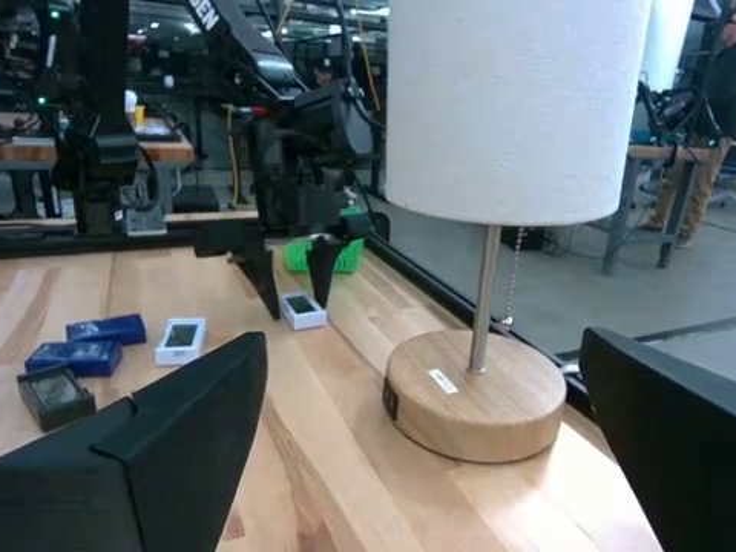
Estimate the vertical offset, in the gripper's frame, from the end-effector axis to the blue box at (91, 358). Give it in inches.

down by 6 inches

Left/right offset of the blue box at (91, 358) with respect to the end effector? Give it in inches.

left by 10 inches

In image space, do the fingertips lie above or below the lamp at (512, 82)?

below

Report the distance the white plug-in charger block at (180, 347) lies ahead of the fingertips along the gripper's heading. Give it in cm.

28 centimetres

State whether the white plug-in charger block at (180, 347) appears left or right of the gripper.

left

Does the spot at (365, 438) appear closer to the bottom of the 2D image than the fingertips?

yes

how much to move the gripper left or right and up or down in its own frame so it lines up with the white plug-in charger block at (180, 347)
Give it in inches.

left by 7 inches, down by 6 inches

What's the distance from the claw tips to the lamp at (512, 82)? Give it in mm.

194 millimetres

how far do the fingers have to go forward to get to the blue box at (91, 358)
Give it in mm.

256 millimetres

